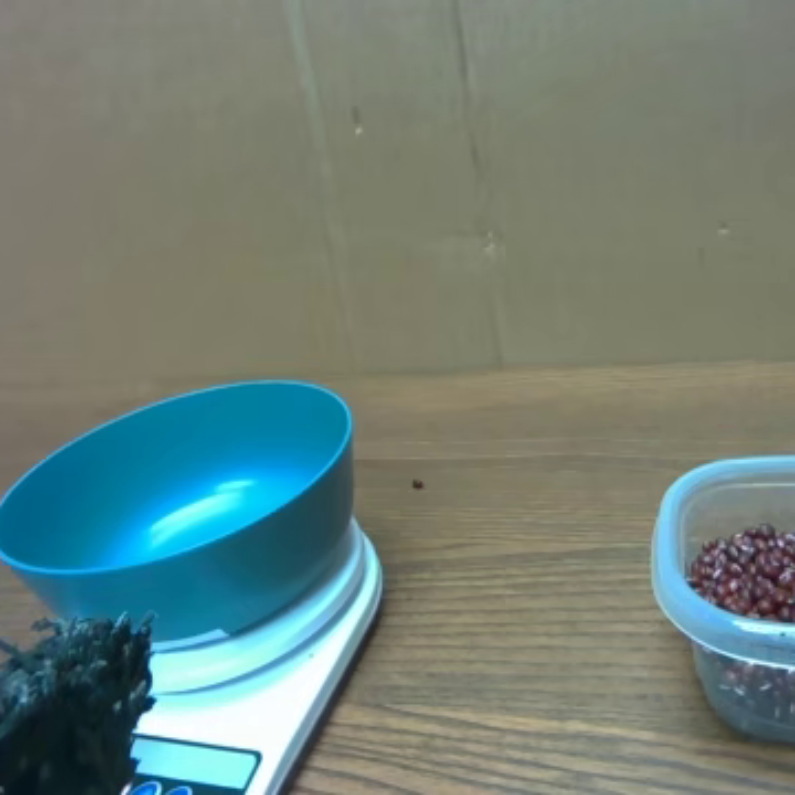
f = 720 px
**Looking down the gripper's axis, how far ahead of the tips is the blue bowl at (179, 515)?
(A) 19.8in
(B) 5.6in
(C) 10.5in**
C

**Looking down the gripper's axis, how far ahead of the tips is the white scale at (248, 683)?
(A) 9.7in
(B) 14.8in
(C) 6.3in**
C

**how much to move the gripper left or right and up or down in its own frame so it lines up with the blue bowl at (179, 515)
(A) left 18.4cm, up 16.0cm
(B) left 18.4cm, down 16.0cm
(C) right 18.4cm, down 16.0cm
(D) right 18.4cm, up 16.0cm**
B

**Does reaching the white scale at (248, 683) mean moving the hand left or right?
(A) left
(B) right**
A

